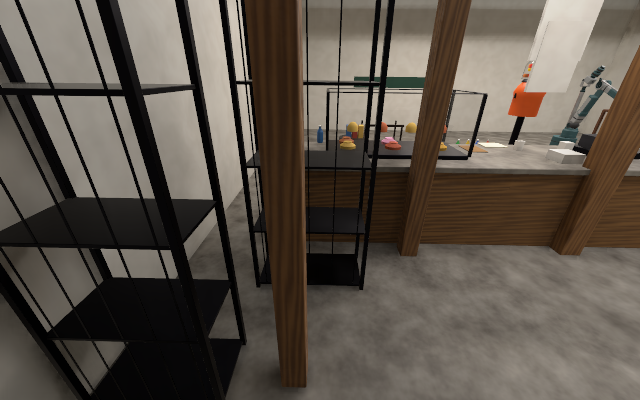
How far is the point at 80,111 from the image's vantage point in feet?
4.903

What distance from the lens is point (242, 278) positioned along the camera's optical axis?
98.26 inches

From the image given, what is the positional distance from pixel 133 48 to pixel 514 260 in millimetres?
3982

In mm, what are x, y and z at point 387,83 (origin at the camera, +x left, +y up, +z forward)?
(-808, 1394, 3090)

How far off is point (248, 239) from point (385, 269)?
1.604 m

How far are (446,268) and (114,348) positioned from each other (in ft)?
9.401

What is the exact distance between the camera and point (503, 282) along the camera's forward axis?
8.136 ft

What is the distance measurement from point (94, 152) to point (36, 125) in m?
0.387

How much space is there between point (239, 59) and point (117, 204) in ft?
12.165

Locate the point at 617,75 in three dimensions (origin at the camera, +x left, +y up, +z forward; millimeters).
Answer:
(-9180, 3842, 7969)

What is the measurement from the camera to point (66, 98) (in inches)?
55.61

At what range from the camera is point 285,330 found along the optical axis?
1396 millimetres

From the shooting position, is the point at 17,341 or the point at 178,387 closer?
the point at 17,341

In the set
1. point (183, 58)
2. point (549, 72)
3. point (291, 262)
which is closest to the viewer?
point (291, 262)

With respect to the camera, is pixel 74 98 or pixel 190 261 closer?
pixel 74 98

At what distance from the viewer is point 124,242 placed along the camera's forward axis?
1.025m

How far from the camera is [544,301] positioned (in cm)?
227.5

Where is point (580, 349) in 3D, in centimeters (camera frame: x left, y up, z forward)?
(-189.5, -108.7, 187.8)

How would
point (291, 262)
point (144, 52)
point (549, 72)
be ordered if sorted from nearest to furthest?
point (291, 262) → point (144, 52) → point (549, 72)

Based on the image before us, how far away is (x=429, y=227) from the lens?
9.602ft

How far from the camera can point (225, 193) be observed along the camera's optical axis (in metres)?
3.712

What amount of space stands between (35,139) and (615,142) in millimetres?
4206

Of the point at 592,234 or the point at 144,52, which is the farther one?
the point at 592,234
